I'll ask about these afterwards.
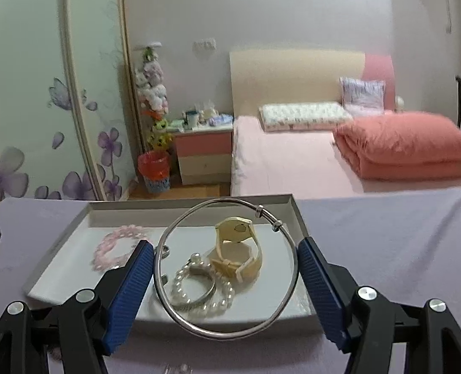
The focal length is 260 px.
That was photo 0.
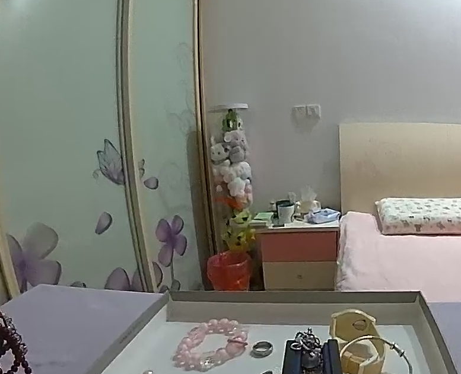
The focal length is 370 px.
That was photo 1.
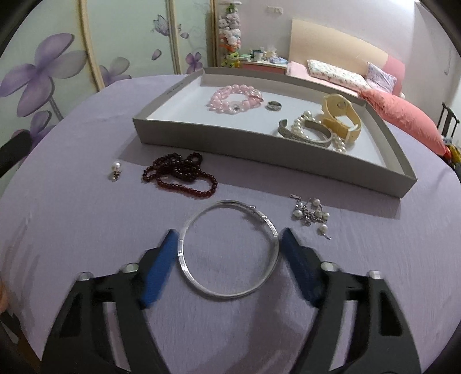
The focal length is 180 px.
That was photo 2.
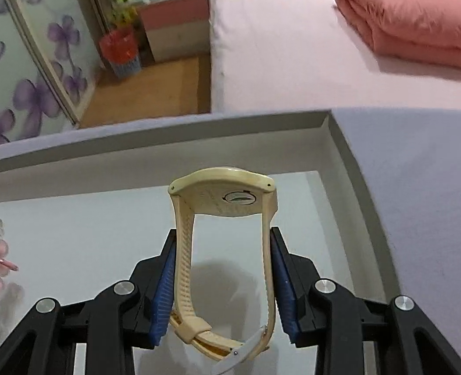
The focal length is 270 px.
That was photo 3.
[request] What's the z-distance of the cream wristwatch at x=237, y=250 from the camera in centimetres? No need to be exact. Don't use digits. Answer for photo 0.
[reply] Thirty-one centimetres.
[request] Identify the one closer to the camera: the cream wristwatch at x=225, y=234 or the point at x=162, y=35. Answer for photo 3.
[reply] The cream wristwatch at x=225, y=234.
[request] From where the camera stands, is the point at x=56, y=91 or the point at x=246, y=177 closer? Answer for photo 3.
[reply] The point at x=246, y=177.
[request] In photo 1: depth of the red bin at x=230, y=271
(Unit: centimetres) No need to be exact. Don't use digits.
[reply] Two hundred three centimetres.
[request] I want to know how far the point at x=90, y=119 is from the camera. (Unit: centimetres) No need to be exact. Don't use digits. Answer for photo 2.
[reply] Twenty-six centimetres.
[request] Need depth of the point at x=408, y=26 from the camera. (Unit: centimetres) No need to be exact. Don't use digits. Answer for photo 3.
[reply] Sixty-four centimetres.
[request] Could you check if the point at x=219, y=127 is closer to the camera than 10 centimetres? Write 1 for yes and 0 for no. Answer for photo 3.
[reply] 0
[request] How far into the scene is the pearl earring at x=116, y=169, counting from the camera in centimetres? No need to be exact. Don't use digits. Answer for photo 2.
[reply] Sixteen centimetres.
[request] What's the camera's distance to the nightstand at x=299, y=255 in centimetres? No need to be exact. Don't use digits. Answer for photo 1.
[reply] Two hundred one centimetres.
